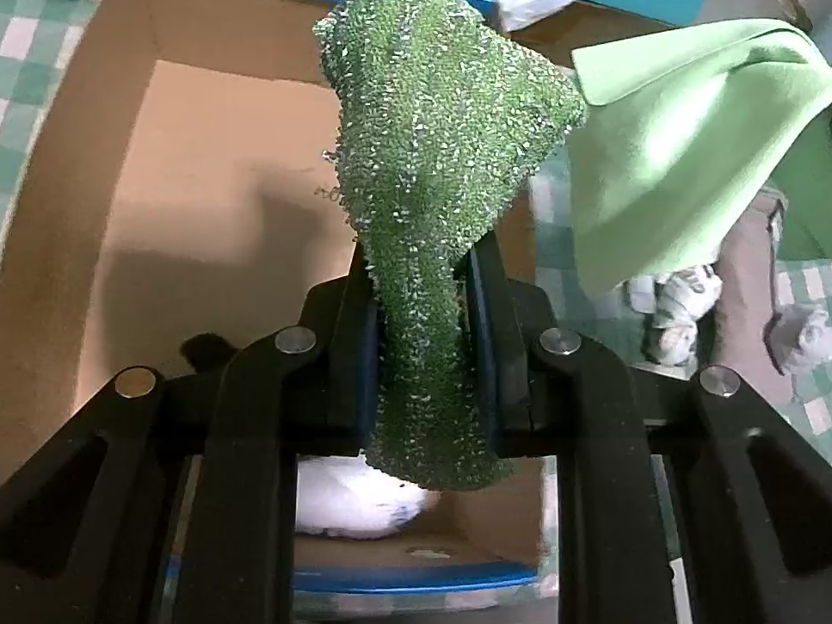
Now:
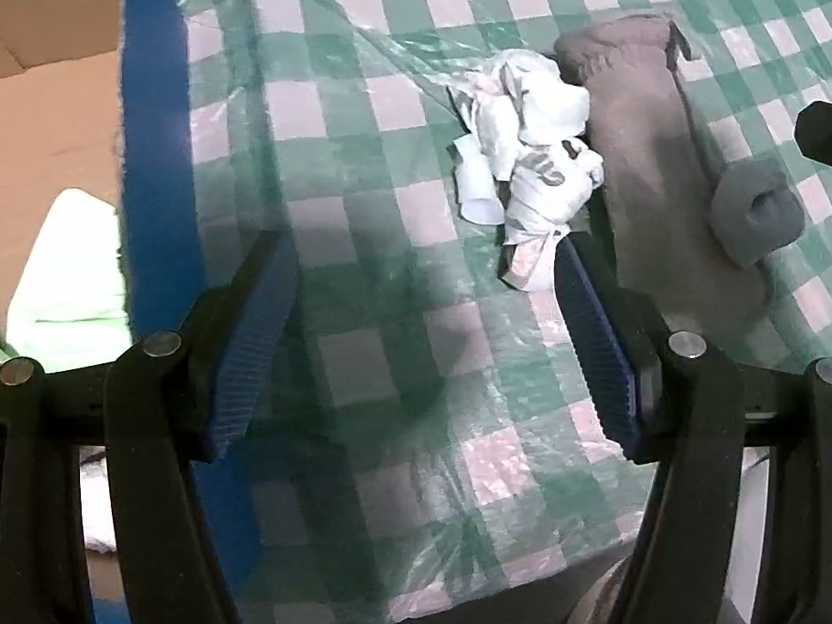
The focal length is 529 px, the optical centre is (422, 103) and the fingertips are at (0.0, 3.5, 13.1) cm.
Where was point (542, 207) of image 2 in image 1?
[689, 306]
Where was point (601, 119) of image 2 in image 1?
[727, 256]
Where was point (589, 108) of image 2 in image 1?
[721, 248]
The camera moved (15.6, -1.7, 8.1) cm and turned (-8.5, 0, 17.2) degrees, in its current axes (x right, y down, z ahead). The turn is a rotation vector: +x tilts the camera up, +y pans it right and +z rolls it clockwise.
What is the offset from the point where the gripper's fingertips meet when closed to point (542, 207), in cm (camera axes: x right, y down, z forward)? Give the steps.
Same point in image 1: (689, 306)
Lens distortion: too large to triangulate
Depth by eye ≈ 25.0 cm
Right of the camera ≈ 5.9 cm
Down from the camera ≈ 5.1 cm
Offset = (right, down, depth) - fingertips = (5.9, 5.1, 25.0) - (0.0, 3.5, 13.1) = (5.9, 1.6, 11.9) cm
Between the fingers? no
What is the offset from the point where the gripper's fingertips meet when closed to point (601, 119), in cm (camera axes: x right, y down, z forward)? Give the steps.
Same point in image 1: (727, 256)
Lens distortion: too large to triangulate
Depth by eye ≈ 27.8 cm
Right of the camera ≈ 9.9 cm
Down from the camera ≈ 0.9 cm
Offset = (right, down, depth) - fingertips = (9.9, 0.9, 27.8) - (0.0, 3.5, 13.1) = (9.9, -2.6, 14.7) cm
Between the fingers? no
